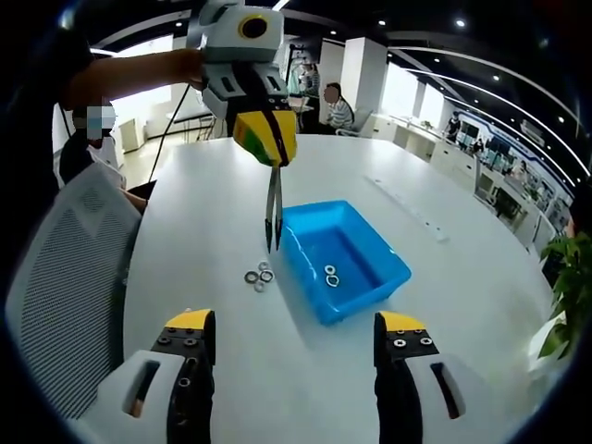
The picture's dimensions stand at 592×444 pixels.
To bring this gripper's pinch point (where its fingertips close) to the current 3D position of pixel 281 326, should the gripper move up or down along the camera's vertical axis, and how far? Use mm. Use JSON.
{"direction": "down", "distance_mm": 51}

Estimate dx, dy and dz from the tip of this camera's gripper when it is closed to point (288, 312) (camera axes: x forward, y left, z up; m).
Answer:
(0.087, 0.015, -0.039)

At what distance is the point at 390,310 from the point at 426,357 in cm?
16.8

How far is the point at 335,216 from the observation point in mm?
324

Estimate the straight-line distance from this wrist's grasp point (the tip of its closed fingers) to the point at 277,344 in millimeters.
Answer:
88

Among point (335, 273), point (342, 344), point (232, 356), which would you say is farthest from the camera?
point (335, 273)

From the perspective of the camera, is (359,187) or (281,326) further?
(359,187)

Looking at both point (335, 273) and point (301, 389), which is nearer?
point (301, 389)

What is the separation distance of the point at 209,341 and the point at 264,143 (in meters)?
0.14

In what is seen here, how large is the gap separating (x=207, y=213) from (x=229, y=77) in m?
0.26

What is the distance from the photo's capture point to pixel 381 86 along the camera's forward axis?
3.29 metres

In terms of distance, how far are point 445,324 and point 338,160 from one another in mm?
557

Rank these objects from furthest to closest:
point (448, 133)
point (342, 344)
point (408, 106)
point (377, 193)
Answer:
point (408, 106) → point (448, 133) → point (377, 193) → point (342, 344)

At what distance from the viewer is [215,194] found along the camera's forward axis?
38.5cm

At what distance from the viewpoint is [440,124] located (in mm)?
3807

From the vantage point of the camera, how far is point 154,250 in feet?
0.82

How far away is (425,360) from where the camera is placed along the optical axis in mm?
67

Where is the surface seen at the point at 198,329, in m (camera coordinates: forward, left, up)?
(0.109, 0.069, -0.072)

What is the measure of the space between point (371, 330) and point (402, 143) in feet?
10.95

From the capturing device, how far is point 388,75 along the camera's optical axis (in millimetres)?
3202

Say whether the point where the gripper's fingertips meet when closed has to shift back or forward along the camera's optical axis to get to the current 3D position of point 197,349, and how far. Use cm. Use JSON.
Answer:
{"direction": "back", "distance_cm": 3.6}

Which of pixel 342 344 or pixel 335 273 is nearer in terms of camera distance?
pixel 342 344

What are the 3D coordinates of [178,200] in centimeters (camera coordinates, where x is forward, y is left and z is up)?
(35.9, 25.4, 5.5)

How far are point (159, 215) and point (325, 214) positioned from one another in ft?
1.04

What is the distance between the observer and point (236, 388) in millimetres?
135

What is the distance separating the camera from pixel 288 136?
0.451 ft

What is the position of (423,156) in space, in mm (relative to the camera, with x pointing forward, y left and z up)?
(2685, -2151, 1185)
